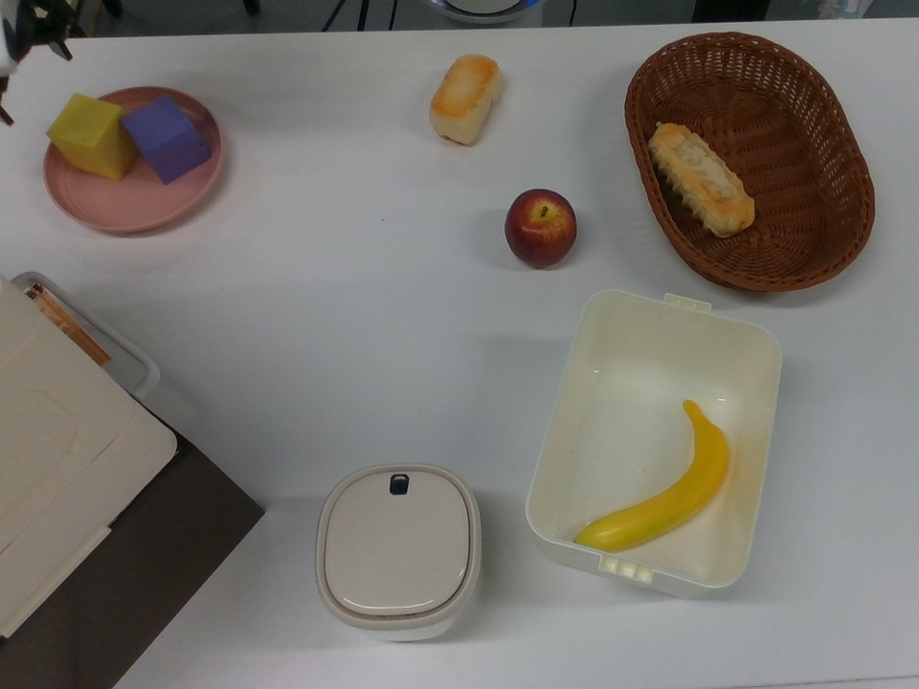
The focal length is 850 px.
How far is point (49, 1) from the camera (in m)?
0.825
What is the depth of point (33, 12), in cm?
81.7
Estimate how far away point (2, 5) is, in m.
0.710
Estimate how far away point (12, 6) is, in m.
0.728
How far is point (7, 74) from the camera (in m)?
0.721
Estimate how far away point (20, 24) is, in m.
0.768
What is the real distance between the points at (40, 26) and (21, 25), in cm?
9.0
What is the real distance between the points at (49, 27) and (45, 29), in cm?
1.7
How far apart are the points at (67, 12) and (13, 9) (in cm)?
14.0
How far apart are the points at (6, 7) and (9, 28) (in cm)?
1.7
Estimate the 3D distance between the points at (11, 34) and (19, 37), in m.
0.056
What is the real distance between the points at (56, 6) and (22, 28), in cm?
7.9
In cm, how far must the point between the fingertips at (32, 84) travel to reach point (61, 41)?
5.9
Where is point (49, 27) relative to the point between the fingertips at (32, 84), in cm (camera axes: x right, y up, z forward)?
3.7, 4.8, -3.3
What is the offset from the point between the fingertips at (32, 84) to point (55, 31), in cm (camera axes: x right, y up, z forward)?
4.7, 4.2, -3.9
